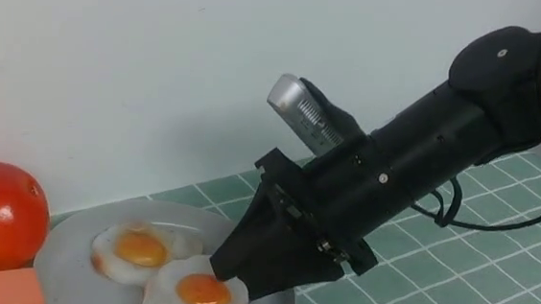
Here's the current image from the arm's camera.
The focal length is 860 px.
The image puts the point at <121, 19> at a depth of 62.7 centimetres.
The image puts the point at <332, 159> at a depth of 57.4 centimetres.
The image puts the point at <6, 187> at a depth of 57.7 centimetres.
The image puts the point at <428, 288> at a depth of 73.3 centimetres.
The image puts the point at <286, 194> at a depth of 54.8 centimetres.
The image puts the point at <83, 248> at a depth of 65.1 centimetres.
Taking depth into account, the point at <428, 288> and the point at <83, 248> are 29.0 centimetres apart.
